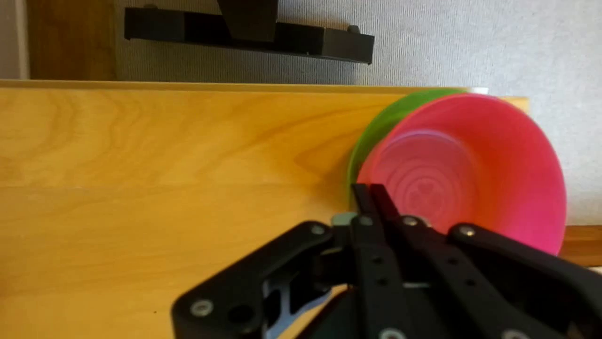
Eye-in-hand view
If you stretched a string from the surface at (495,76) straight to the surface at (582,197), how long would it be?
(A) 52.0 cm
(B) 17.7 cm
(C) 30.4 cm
A
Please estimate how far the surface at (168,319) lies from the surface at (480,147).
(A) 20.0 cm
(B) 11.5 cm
A
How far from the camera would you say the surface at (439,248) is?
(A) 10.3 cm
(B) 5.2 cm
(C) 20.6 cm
A
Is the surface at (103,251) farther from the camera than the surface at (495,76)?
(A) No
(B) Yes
A
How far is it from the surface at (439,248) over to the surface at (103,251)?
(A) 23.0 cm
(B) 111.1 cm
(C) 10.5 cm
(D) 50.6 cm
A
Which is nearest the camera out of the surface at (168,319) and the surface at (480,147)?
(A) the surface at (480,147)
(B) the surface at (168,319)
B
